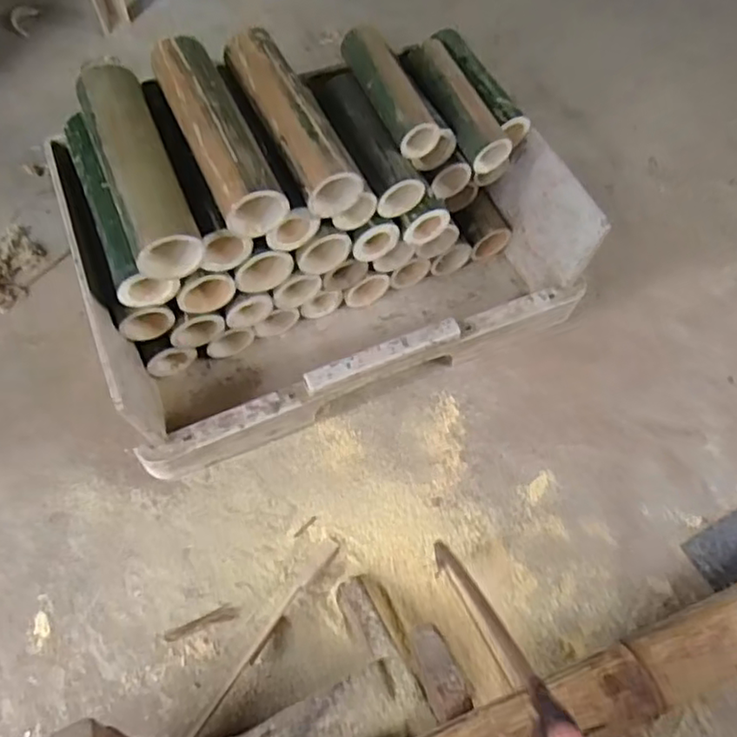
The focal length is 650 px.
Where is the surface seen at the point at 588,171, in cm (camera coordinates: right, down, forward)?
(36.6, -32.7, 108.3)

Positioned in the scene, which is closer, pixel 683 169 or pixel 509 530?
pixel 509 530

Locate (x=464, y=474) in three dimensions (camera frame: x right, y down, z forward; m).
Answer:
(0.120, 0.132, 0.814)

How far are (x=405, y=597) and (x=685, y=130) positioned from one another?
96.9 cm

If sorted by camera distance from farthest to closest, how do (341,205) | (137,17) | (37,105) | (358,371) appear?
1. (137,17)
2. (37,105)
3. (358,371)
4. (341,205)

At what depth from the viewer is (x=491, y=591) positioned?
2.476 ft

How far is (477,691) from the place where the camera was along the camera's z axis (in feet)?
2.246

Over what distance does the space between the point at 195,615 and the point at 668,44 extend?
132.9 cm

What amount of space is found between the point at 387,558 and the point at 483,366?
28.9 cm

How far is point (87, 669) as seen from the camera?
685 millimetres

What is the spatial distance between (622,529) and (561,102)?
2.501 ft

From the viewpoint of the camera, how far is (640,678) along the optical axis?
1.599 feet

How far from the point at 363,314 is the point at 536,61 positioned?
66.4cm

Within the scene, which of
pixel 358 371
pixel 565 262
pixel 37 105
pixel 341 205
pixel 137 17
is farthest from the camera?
pixel 137 17

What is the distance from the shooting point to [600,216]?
781mm

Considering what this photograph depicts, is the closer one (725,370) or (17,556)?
(17,556)

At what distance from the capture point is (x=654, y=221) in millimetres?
1050

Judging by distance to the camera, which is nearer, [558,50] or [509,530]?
[509,530]

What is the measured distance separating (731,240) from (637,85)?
37.0 centimetres

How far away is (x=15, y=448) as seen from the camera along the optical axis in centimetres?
79.6

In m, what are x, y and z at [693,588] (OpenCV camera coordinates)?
(0.387, 0.262, 0.774)

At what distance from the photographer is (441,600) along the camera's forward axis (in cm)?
73.5

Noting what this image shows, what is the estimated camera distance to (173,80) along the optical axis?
68.8cm
